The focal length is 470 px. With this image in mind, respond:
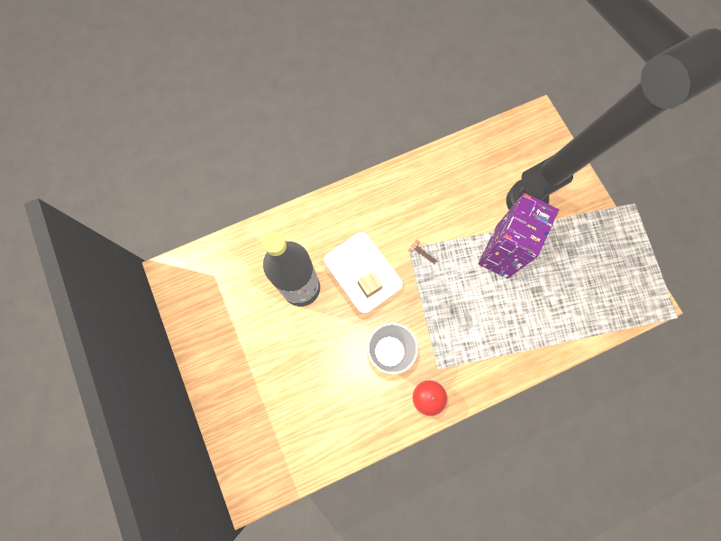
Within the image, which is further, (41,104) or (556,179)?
(41,104)

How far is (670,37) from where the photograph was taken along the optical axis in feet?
1.69

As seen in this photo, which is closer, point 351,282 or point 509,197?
point 351,282

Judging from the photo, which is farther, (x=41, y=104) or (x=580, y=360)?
(x=41, y=104)

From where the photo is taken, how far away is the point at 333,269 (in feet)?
2.64

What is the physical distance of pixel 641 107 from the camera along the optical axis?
0.56 meters

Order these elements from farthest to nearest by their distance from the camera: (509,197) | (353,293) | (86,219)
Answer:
1. (86,219)
2. (509,197)
3. (353,293)

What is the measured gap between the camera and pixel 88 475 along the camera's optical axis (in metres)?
1.52

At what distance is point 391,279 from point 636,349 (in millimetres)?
1242

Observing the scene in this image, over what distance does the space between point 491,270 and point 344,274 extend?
31.5 centimetres

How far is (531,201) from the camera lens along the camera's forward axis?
78.8 cm

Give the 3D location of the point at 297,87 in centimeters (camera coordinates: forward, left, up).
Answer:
(186.5, 25.1, 73.2)

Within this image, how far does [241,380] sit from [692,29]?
2266 mm

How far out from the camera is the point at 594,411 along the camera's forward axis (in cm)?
156.3

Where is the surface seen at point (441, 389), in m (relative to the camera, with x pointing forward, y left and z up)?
(0.829, -0.144, -0.211)

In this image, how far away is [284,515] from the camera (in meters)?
1.49

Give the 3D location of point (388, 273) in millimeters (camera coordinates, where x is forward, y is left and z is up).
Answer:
(803, -49, -5)

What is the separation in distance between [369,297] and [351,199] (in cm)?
26.3

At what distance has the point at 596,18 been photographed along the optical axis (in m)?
1.94

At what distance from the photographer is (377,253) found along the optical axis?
2.663ft

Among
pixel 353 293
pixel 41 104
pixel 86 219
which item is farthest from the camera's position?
pixel 41 104

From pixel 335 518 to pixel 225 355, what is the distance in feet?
2.89

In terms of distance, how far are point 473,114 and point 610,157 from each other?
549mm
